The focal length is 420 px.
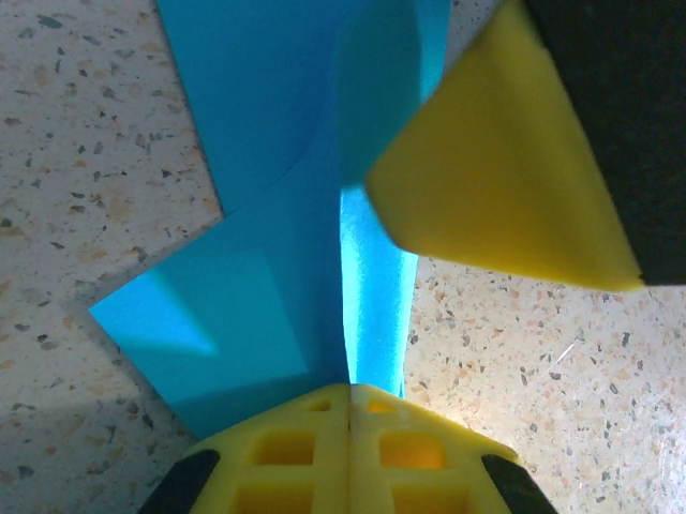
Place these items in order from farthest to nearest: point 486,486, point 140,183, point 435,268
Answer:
point 435,268
point 140,183
point 486,486

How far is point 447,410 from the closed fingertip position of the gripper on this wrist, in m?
0.029

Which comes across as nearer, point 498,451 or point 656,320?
point 498,451

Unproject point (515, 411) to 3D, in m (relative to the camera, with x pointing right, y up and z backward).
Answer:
(0.047, -0.042, -0.113)

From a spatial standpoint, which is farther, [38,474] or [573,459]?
[573,459]

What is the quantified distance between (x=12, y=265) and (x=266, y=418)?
60 mm

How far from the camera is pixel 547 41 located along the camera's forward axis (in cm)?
4.0

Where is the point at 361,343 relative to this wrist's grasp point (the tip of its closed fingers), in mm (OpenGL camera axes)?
(3, 14, -6)

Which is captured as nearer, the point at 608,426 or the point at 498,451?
the point at 498,451

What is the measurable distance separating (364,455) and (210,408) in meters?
0.039

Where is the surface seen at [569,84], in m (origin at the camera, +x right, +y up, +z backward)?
(0.022, 0.017, -0.041)

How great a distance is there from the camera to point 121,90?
100 mm

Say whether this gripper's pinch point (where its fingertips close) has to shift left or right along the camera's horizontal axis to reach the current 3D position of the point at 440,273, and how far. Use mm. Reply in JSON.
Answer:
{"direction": "right", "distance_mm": 26}

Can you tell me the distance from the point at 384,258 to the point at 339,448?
5.2cm

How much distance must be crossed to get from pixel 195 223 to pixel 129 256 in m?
0.016

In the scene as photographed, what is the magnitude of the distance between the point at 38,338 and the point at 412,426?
0.240 feet

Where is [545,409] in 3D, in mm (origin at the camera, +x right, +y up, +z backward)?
(57, -43, -116)

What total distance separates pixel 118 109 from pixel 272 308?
0.060 metres

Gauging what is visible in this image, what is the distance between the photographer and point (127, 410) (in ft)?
0.270

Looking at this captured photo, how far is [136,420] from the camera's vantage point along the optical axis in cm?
8.2

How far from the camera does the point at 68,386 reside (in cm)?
8.0

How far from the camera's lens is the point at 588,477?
0.377 feet

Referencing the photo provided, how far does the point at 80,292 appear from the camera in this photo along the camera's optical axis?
8.5 cm

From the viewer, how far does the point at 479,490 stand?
0.055 meters

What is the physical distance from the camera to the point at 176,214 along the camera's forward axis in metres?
0.096

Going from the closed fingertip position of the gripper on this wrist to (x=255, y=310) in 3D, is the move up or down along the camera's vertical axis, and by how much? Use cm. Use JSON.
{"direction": "up", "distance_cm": 2.2}

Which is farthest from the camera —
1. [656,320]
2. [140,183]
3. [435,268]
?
[656,320]
